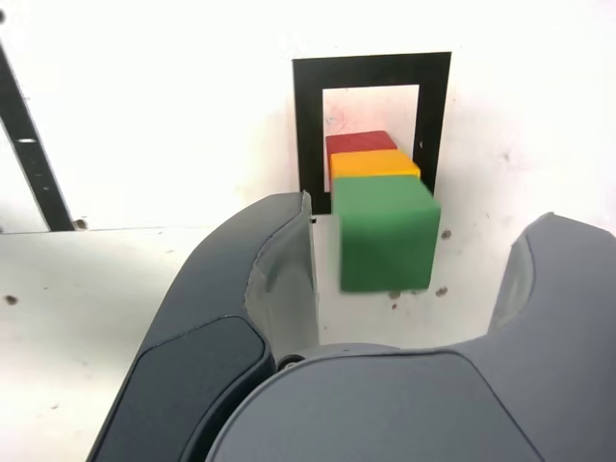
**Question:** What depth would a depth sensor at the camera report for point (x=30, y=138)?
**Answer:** About 0.246 metres

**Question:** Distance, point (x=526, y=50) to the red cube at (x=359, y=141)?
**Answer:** About 0.116 metres

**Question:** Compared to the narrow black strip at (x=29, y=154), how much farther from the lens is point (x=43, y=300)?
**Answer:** About 0.059 metres

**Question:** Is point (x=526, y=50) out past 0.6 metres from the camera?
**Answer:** No

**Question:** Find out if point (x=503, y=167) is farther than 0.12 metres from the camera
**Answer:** Yes

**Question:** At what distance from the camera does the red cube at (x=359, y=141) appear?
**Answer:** About 0.232 metres

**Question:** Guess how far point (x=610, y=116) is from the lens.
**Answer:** About 0.248 metres

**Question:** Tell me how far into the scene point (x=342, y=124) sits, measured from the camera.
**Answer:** About 0.247 metres

